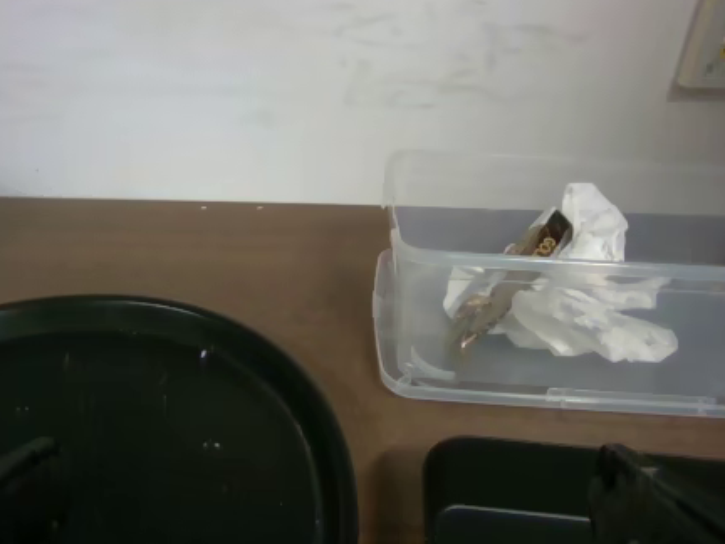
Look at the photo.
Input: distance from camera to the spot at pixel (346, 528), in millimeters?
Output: around 260 millimeters
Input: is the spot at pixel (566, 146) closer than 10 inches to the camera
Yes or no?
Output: no
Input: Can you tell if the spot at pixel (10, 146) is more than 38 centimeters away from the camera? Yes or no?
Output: yes
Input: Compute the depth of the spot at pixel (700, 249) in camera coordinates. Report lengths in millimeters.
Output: around 500 millimeters
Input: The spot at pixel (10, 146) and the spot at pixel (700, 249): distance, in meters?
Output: around 0.710 meters
